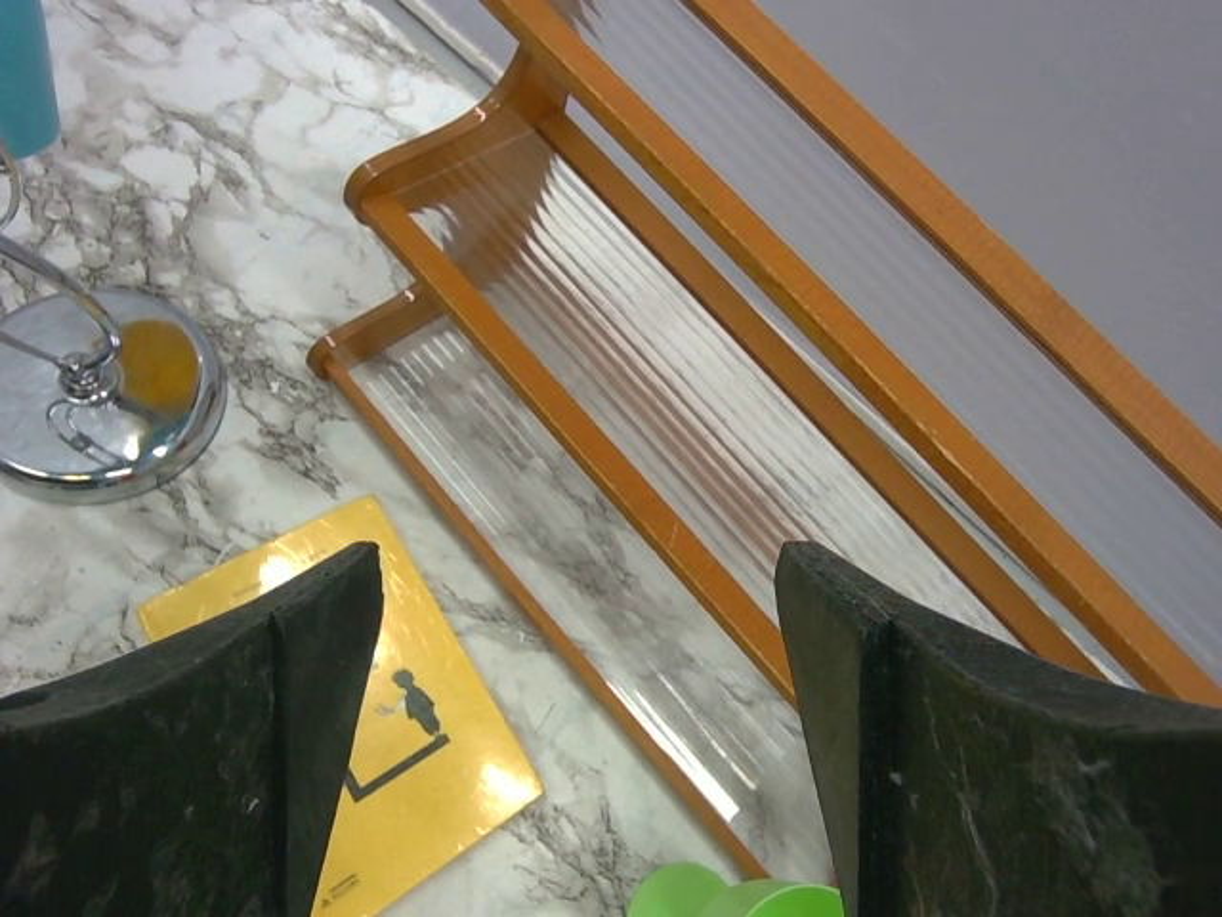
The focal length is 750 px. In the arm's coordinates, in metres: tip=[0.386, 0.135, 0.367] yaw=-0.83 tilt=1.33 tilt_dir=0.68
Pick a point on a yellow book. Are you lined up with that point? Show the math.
Yellow book: pixel (440, 772)
Going straight down, the gripper lands at: (458, 730)
Error right in the image ≈ -0.009 m
Error up in the image ≈ -0.024 m
Image right, in the arm's axes = (cos(yaw), sin(yaw)) = (cos(-0.83), sin(-0.83)) = (0.675, -0.738)
Image up, in the arm's axes = (-sin(yaw), cos(yaw)) = (0.738, 0.675)
Move = error right · image right + error up · image up = -0.009 · (0.675, -0.738) + (-0.024) · (0.738, 0.675) = (-0.024, -0.010) m
Target = tip + move = (0.386, 0.135) + (-0.024, -0.010) = (0.362, 0.125) m
Length of the move = √((-0.024)² + (-0.010)²) = 0.026 m
Lined up (within 0.02 m)? 0.026 ≥ 0.02, so no
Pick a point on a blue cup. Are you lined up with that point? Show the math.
Blue cup: pixel (35, 96)
Going straight down, the gripper lands at: (458, 730)
Error right in the image ≈ -0.199 m
Error up in the image ≈ 0.216 m
Image right, in the arm's axes = (cos(yaw), sin(yaw)) = (cos(-0.83), sin(-0.83)) = (0.675, -0.738)
Image up, in the arm's axes = (-sin(yaw), cos(yaw)) = (0.738, 0.675)
Move = error right · image right + error up · image up = -0.199 · (0.675, -0.738) + 0.216 · (0.738, 0.675) = (0.025, 0.293) m
Target = tip + move = (0.386, 0.135) + (0.025, 0.293) = (0.411, 0.428) m
Length of the move = √(0.025² + 0.293²) = 0.294 m
Lined up (within 0.02 m)? 0.294 ≥ 0.02, so no
